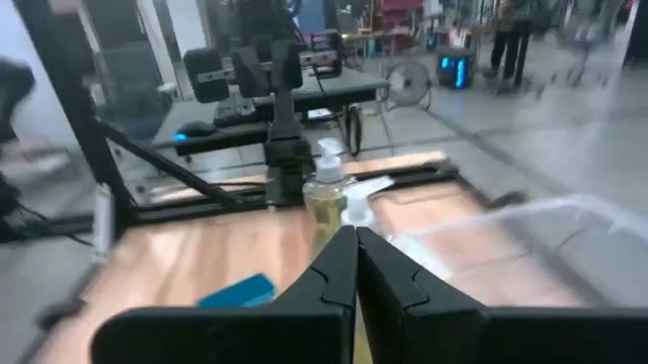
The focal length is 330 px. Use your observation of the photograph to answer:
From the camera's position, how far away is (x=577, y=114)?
3.661 metres

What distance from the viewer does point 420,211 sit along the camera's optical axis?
64.9cm

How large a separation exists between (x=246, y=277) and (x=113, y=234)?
1.034 ft

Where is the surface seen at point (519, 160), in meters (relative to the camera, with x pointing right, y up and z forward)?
(1.669, 0.204, 2.766)

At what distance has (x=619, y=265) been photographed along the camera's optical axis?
14.78 inches

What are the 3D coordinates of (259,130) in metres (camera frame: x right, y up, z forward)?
(-0.144, 0.122, 0.752)

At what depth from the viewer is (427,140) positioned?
10.695ft

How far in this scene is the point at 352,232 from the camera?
0.101 meters

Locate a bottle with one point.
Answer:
(329, 192)

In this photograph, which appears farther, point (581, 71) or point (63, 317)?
point (581, 71)

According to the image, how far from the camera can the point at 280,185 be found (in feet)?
2.358

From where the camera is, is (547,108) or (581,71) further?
(581,71)

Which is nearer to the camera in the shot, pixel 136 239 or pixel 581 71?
pixel 136 239

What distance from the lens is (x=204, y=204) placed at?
0.715 meters

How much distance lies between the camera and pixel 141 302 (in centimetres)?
48.4

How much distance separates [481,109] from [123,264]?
4.309 metres

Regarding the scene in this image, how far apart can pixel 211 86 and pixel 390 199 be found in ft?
1.389

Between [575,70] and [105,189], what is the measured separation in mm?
6512
